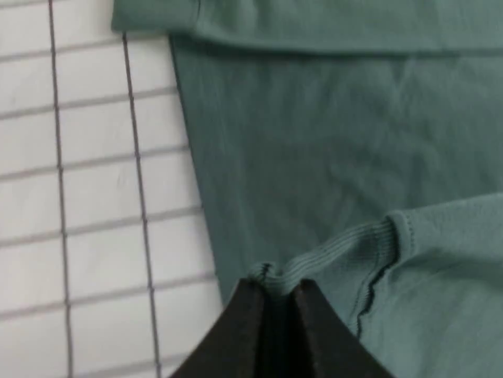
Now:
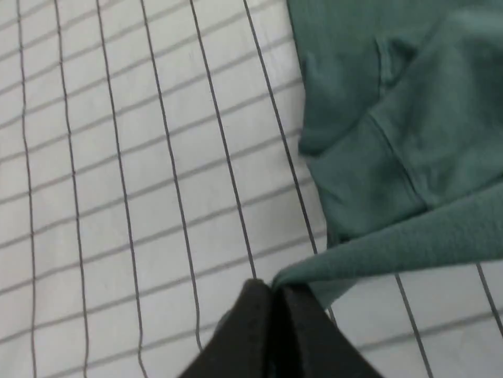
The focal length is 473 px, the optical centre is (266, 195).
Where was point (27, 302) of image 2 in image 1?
out of view
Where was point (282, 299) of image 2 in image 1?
on the gripper
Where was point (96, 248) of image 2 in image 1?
out of view
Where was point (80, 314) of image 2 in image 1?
out of view
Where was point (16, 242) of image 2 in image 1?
out of view
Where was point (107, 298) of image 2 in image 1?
out of view
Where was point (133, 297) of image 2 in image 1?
out of view
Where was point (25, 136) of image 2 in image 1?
out of view
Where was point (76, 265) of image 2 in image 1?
out of view
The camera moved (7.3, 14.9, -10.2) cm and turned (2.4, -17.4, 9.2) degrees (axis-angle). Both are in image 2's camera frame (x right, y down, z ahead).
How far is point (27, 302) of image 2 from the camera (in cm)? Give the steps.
Same point in image 1: out of view, so can't triangulate
Depth by eye: about 39.1 cm
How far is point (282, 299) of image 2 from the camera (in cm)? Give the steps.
Same point in image 1: it moves with the camera, so can't triangulate
Depth by eye: about 10.4 cm
